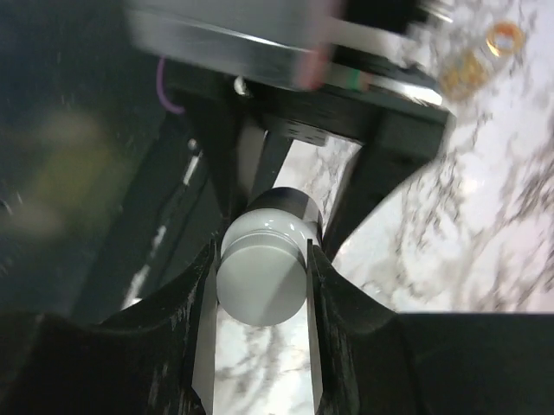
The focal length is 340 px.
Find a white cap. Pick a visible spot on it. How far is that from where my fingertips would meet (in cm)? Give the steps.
Where the fingertips would meet: at (265, 254), depth ≈ 14.9 cm
White cap: at (262, 270), depth ≈ 13.7 cm
Forward = object depth - fingertip depth = 13.7 - 14.9 = -1.2 cm
Right of the fingertips ≈ -0.1 cm
Down from the fingertips ≈ 0.5 cm
Straight-line distance = √(forward² + right² + down²) = √((-1.2)² + (-0.1)² + 0.5²) = 1.3 cm
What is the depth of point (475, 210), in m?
0.416
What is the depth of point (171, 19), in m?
0.064
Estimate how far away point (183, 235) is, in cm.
41.1
